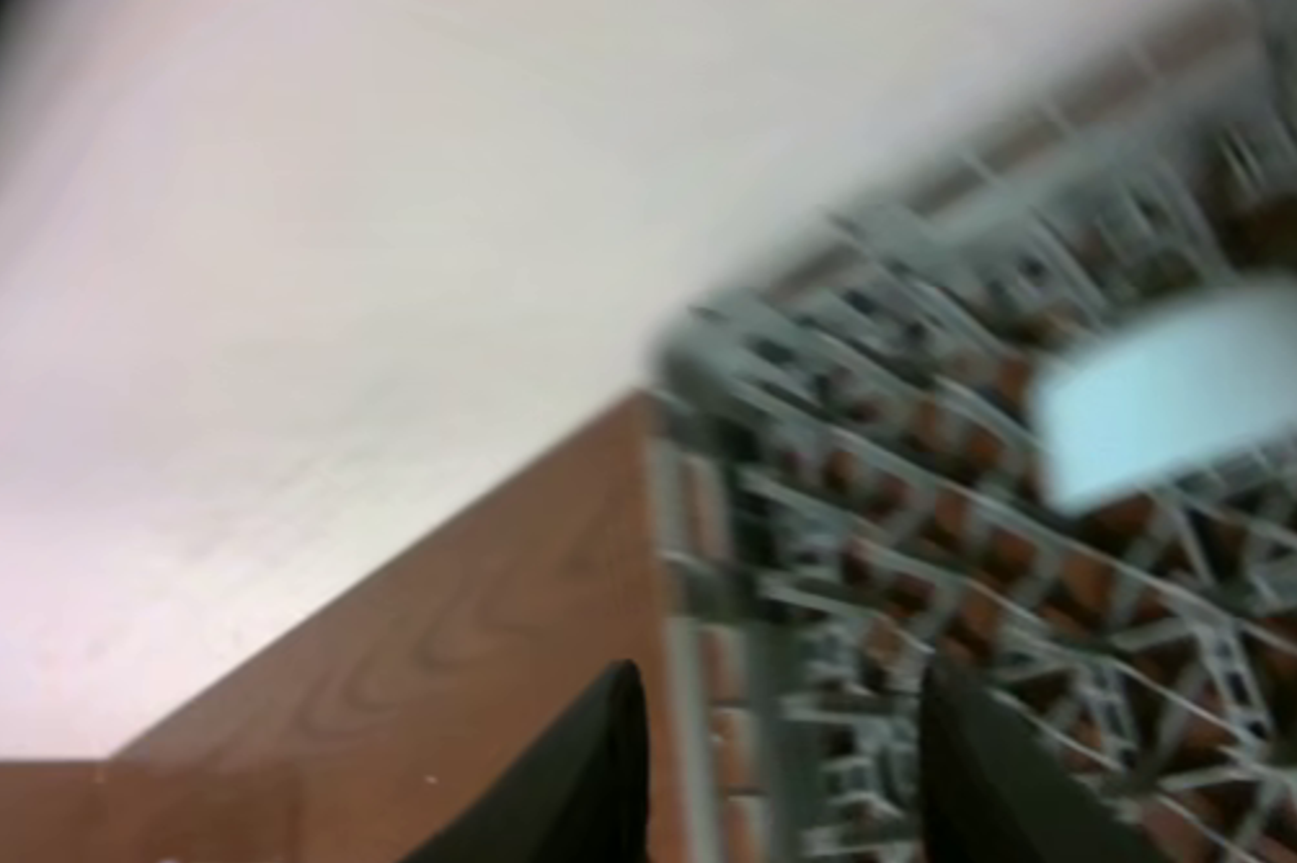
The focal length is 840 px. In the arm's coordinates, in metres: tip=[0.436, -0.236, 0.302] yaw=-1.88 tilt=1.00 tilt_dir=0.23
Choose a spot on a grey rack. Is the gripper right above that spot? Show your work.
Grey rack: pixel (1282, 642)
Where the gripper would land: (1262, 744)
Error right in the image ≈ 0.013 m
Error up in the image ≈ 0.037 m
Image right, in the arm's axes = (cos(yaw), sin(yaw)) = (cos(-1.88), sin(-1.88)) = (-0.304, -0.953)
Image up, in the arm's axes = (-sin(yaw), cos(yaw)) = (0.953, -0.304)
Move = error right × image right + error up × image up = 0.013 × (-0.304, -0.953) + 0.037 × (0.953, -0.304) = (0.031, -0.024) m
New position = tip + move = (0.436, -0.236) + (0.031, -0.024) = (0.467, -0.260) m
Length of the move = √(0.031² + (-0.024)²) = 0.039 m
Lined up (within 0.02 m)? 0.039 ≥ 0.02, so no
